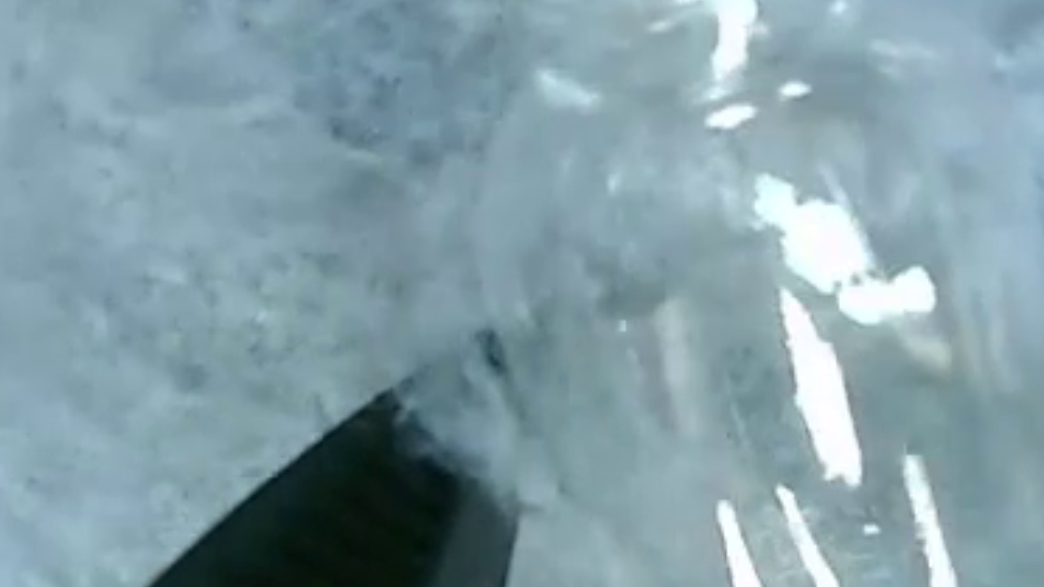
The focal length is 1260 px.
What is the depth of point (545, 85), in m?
0.117
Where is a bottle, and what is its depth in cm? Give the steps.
Location: (764, 276)
Opposite edges: (510, 371), (1038, 239)
Apparent size = sqrt((1038 - 510)^2 + (371 - 239)^2) = 544 px
Physical size ≈ 5.2 cm
Distance from the camera = focal length * physical size / apparent size = 1260 * 5.2 / 544 = 12.0 cm
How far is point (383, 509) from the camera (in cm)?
10.4
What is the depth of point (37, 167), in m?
0.129
